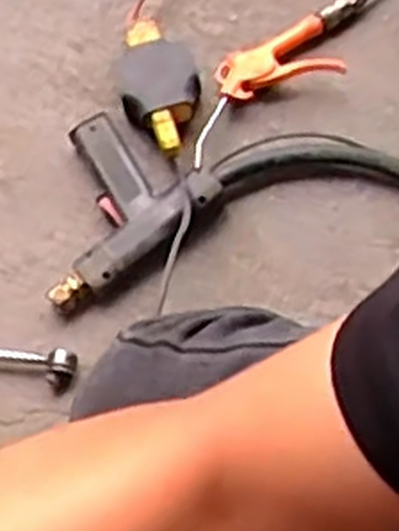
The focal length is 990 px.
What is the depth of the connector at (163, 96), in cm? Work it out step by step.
Opposite edges: (156, 23), (157, 144)
Actual size ~ 12.9 cm
Size in pixels = sqrt((157 - 156)**2 + (144 - 23)**2) = 121 px
Distance = focal length * actual size / size in pixels = 990 * 12.9 / 121 = 105.5 cm
